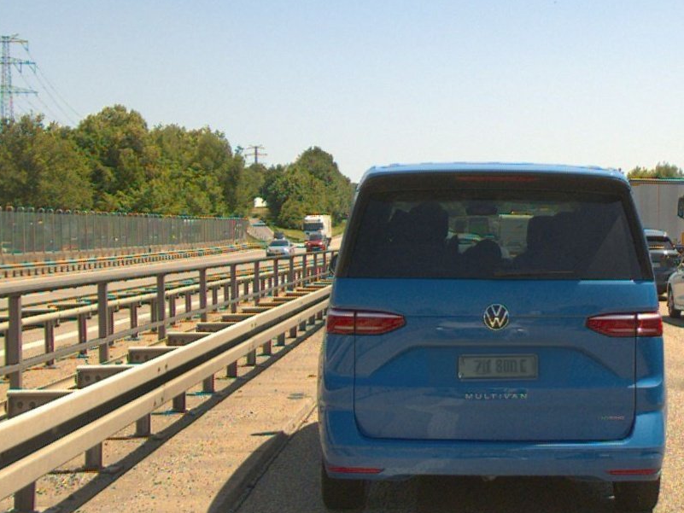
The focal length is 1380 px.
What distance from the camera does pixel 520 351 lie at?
7.01m

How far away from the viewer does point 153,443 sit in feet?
31.8

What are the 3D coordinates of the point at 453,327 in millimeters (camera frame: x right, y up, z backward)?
(564, -345, -6990)

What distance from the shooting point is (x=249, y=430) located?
10265 mm

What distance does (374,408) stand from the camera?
705 centimetres

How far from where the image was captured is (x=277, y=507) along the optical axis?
307 inches

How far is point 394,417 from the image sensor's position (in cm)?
706

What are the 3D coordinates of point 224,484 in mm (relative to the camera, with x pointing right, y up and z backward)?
(-676, -1262, -8135)

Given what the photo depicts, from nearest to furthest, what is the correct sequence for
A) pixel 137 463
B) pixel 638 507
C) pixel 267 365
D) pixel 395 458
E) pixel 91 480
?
pixel 395 458
pixel 638 507
pixel 91 480
pixel 137 463
pixel 267 365

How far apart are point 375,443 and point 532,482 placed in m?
1.80

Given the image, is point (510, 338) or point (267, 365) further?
point (267, 365)

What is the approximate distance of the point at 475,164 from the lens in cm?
745

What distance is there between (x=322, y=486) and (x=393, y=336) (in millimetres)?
1762

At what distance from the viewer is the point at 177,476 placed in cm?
834

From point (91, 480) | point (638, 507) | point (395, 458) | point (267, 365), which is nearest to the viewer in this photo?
point (395, 458)

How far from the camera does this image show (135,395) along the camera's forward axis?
311 inches

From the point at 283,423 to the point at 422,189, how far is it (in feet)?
13.2

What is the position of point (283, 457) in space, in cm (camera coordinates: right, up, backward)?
(-40, -130, -946)

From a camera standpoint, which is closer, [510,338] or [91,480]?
[510,338]

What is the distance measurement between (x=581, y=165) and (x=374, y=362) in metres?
1.55

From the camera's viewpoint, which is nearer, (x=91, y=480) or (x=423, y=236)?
(x=423, y=236)

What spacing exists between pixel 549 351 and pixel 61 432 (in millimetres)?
2412

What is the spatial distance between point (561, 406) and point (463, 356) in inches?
21.9
